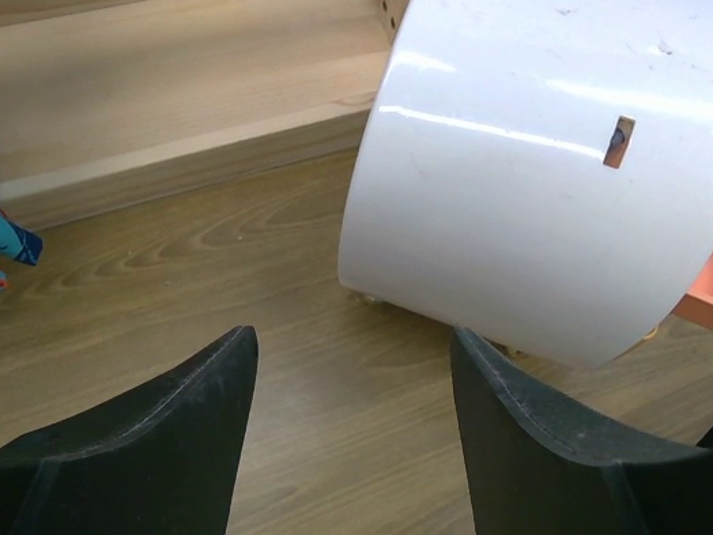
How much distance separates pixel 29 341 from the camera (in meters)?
0.417

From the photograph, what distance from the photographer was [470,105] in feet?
0.765

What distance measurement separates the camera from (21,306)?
1.400 ft

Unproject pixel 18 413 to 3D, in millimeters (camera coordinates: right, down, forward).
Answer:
(-250, 108, 398)

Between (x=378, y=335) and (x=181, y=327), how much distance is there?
0.158m

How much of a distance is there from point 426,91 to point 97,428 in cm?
19.8

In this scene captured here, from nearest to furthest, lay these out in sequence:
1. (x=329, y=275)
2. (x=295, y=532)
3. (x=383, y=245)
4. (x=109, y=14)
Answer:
(x=383, y=245), (x=295, y=532), (x=329, y=275), (x=109, y=14)

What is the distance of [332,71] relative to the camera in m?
0.525

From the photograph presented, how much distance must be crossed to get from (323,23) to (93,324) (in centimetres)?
36.3

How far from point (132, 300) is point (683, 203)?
1.273 ft

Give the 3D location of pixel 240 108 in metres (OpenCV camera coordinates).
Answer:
(-0.108, -0.149, 0.502)

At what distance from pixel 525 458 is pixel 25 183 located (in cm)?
43.9

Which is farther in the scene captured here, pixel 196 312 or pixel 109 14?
pixel 109 14

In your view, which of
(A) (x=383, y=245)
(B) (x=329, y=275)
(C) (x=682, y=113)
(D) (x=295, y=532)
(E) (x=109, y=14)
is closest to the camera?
(C) (x=682, y=113)

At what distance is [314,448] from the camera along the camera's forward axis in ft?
1.316

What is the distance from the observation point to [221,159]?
1.474 ft

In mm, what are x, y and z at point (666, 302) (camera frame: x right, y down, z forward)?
(145, 17, 243)

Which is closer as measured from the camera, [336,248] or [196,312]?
[196,312]

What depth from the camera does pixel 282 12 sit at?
1.795ft

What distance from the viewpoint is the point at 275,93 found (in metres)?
0.511

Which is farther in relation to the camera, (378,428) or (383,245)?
(378,428)

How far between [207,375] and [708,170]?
224mm

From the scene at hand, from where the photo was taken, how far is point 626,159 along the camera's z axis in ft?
0.744
